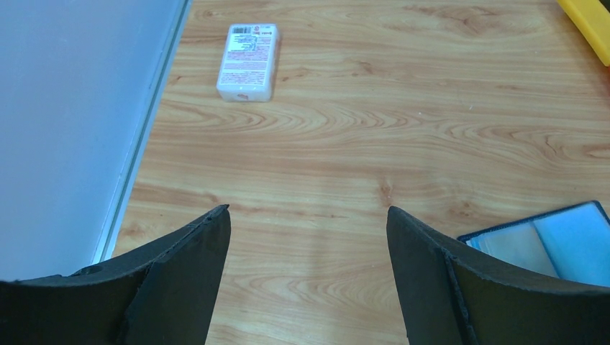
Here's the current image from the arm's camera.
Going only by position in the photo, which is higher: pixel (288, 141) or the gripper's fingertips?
Pixel (288, 141) is higher in the photo.
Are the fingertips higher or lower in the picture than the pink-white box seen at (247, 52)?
In the picture, the fingertips appear lower than the pink-white box seen at (247, 52).
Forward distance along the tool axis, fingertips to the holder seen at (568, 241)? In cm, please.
7.0 cm more.
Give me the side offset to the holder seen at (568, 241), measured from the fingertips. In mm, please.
273 mm right, roughly.
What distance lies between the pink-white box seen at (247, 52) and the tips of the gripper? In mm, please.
About 339 mm from the pink-white box seen at (247, 52).
